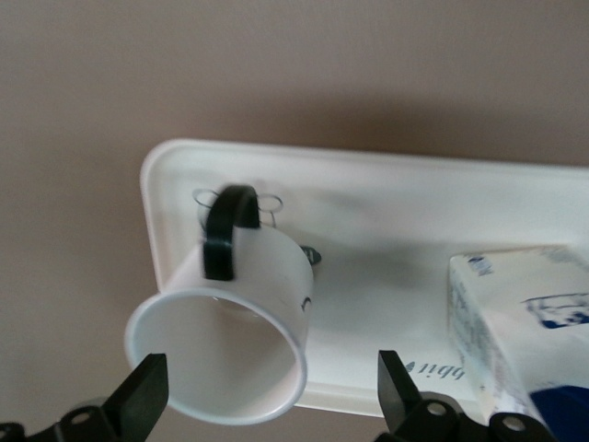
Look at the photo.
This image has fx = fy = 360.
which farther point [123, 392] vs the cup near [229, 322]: cup near [229, 322]
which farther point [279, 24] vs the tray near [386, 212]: tray near [386, 212]
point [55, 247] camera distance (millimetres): 276
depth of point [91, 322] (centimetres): 31
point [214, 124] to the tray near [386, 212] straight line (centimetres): 12
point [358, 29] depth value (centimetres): 19
